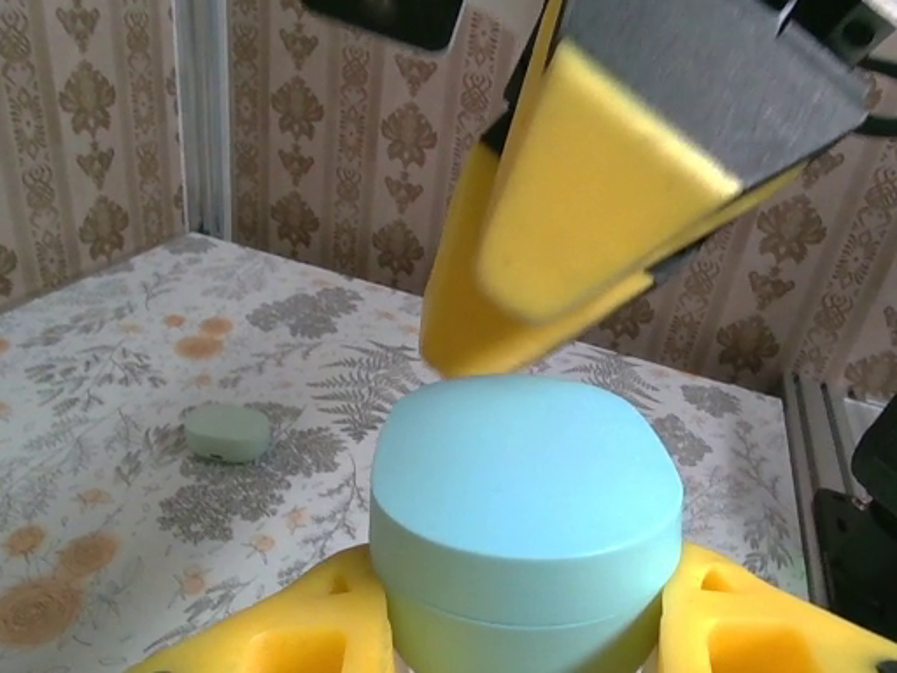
foreground pick, the charging case vs the table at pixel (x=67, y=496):
the charging case
the earbud - width:
2.3 inches
the earbud distance to camera:
18.9 inches
